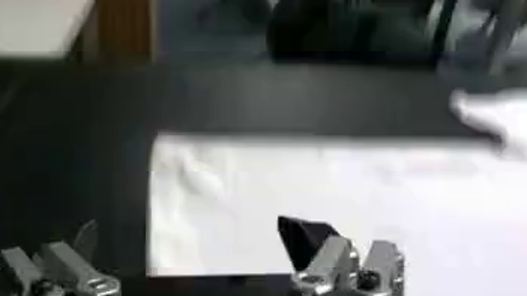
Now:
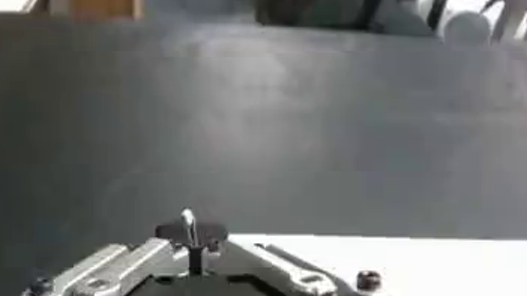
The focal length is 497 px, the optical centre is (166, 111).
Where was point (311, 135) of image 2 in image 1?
[251, 142]
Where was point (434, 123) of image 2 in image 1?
[338, 134]
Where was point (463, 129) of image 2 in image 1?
[356, 138]
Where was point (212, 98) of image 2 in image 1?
[189, 119]
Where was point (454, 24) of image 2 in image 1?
[463, 43]
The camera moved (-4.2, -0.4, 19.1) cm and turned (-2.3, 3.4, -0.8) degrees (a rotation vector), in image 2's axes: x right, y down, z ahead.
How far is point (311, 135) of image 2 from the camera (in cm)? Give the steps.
Match in image 1: (251, 142)
Lens distortion: small
With the camera's turn undone = (251, 142) rotated by (2.3, -3.4, 0.8) degrees = (220, 123)
Parallax in x = 220 - 311 = -91 px
Pixels from centre = 220 - 166 = 54 px
Depth = (focal length * move right - pixels from centre * move ahead) / parallax = (497 * (-4.2) - 54 * 19.1) / (-91) = (-2087.4 - 1031.4) / (-91) = -3118.8 / (-91) = 34.3 cm
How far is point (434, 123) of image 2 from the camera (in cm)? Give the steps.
Match in image 1: (338, 134)
Lens distortion: small
With the camera's turn undone = (338, 134) rotated by (2.3, -3.4, 0.8) degrees = (305, 116)
Parallax in x = 305 - 434 = -129 px
Pixels from centre = 305 - 166 = 139 px
Depth = (focal length * move right - pixels from centre * move ahead) / parallax = (497 * (-4.2) - 139 * 19.1) / (-129) = (-2087.4 - 2654.9) / (-129) = -4742.3 / (-129) = 36.8 cm
